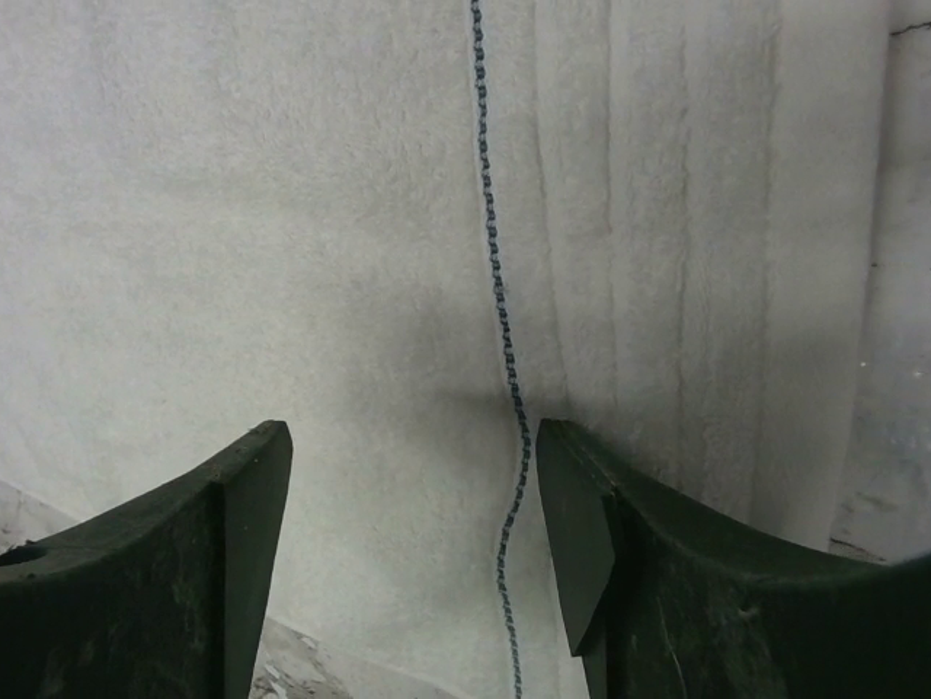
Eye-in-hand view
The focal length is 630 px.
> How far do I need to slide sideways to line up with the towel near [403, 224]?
0.003 metres to the left
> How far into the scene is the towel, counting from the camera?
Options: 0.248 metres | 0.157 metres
0.157 metres
